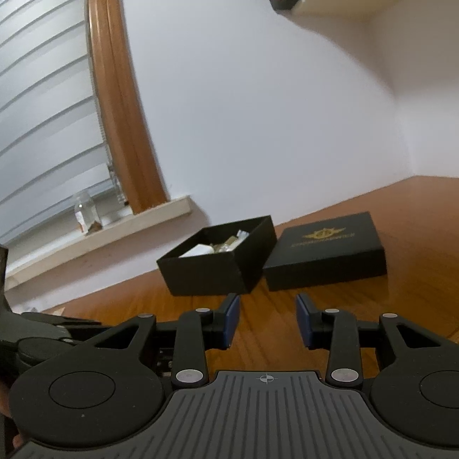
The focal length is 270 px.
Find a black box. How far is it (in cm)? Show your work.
Location: (342, 249)
Endpoints: (266, 262), (380, 242)
Span in the image = √((380 - 266)² + (262 - 242)²) = 116 px
Real span ≈ 12.6 cm
Distance from the camera = focal length × real span / span in the image = 270 × 12.6 / 116 = 29.3 cm
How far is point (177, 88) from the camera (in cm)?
43.1
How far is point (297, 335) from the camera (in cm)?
21.1
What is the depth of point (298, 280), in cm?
28.0
